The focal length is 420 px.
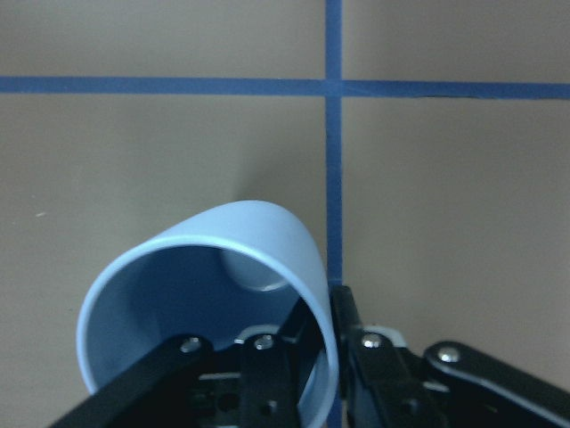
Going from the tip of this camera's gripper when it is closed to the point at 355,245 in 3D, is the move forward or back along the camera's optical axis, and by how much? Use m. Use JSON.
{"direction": "forward", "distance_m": 0.102}

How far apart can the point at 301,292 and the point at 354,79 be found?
0.549 ft

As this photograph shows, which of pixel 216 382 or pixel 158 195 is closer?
pixel 216 382

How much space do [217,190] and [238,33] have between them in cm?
9.4

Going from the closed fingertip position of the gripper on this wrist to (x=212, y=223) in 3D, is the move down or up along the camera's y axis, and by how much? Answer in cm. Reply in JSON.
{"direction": "up", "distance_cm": 3.4}

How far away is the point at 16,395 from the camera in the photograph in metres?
0.27

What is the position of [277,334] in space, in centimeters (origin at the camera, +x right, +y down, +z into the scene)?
(-0.4, 3.5, 11.9)

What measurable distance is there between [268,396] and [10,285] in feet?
0.81

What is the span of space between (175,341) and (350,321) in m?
0.05

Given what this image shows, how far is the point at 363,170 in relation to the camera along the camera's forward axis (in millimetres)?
257

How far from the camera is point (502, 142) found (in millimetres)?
256

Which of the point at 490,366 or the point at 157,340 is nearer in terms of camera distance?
the point at 490,366

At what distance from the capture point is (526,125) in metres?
0.26

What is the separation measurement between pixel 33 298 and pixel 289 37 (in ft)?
0.74

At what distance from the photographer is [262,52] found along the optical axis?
0.25 m

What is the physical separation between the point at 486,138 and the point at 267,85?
0.14m

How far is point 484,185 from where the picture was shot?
0.26 meters

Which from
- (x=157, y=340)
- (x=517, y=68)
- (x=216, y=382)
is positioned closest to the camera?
(x=216, y=382)

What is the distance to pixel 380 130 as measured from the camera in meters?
0.25

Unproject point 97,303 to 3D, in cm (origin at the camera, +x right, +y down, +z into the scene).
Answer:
(-6.1, 2.9, 13.1)

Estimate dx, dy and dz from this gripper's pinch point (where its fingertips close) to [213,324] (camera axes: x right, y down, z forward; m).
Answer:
(-0.049, 0.014, 0.039)

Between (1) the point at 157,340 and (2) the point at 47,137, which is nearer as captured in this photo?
(1) the point at 157,340

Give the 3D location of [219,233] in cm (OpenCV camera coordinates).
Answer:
(-2.4, 0.7, 13.8)

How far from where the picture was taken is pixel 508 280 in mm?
265

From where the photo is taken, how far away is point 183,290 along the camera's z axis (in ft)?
0.63

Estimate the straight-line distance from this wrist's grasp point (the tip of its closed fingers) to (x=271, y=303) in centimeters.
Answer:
7.3

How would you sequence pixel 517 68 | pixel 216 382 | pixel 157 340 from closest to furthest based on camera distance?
pixel 216 382
pixel 157 340
pixel 517 68
